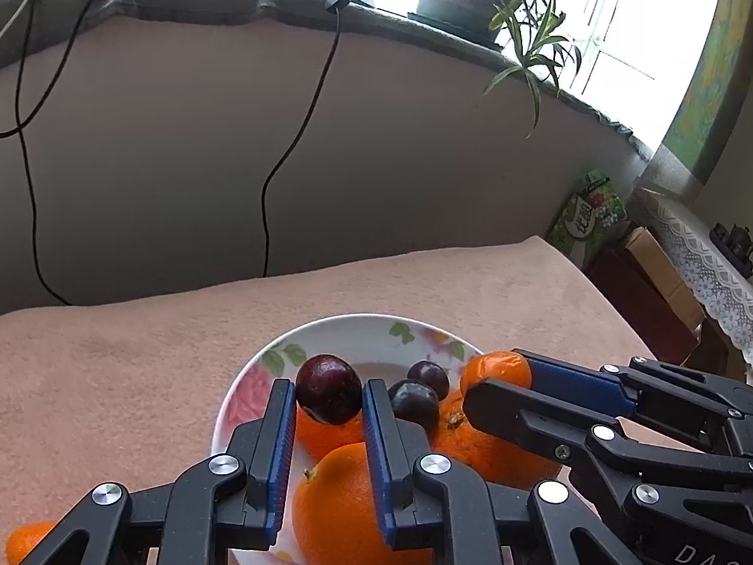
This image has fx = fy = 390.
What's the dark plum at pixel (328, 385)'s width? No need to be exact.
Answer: Best guess: 2cm.
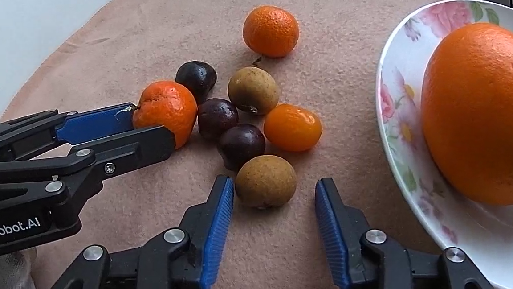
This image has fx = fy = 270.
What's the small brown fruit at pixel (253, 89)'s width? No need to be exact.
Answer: Best guess: 3cm.
